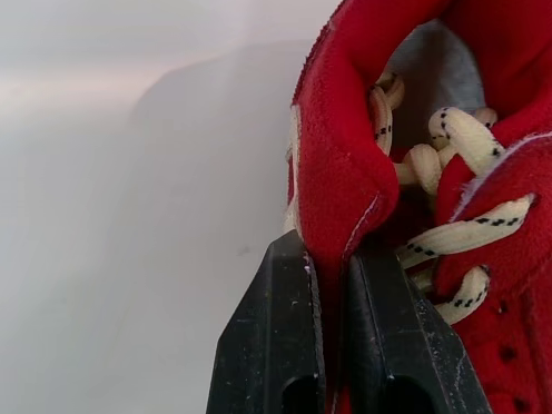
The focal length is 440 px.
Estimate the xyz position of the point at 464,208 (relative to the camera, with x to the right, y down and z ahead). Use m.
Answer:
(0.035, 0.000, 0.079)

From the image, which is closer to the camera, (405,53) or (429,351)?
(429,351)

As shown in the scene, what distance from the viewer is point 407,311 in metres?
0.066

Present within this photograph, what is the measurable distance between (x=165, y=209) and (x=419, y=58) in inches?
3.01

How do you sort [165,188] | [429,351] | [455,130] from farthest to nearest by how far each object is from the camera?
[165,188] > [455,130] > [429,351]

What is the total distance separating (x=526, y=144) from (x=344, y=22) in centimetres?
4.1

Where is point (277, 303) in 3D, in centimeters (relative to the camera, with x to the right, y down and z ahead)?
(0.0, 1.5, 6.8)

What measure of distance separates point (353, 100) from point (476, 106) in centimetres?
3.9

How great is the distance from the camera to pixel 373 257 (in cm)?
7.8

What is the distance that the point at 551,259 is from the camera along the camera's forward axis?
3.34 inches

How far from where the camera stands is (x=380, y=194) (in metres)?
0.074

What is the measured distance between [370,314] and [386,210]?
0.019m

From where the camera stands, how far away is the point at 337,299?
79mm

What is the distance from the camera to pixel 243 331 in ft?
0.218

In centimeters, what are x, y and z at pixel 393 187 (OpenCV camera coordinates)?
(2.0, -0.3, 7.5)

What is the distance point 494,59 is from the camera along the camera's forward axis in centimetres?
9.7

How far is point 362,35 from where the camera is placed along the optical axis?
0.085 meters

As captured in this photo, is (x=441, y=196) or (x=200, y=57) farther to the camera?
(x=200, y=57)

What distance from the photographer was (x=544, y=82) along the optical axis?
8.7 cm

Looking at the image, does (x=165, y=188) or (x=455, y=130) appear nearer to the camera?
(x=455, y=130)

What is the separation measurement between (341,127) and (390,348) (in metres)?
0.038

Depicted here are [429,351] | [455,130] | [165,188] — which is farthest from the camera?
[165,188]

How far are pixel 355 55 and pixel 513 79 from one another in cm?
3.7
